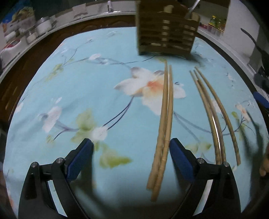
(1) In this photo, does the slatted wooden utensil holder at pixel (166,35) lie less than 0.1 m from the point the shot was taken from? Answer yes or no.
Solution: no
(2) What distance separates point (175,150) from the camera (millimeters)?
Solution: 101 mm
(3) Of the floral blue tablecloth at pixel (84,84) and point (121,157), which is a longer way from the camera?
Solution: the floral blue tablecloth at pixel (84,84)
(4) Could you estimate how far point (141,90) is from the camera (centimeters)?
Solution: 16.6 cm
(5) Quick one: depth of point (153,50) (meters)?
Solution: 0.220 m
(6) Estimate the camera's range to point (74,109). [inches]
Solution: 5.8 in
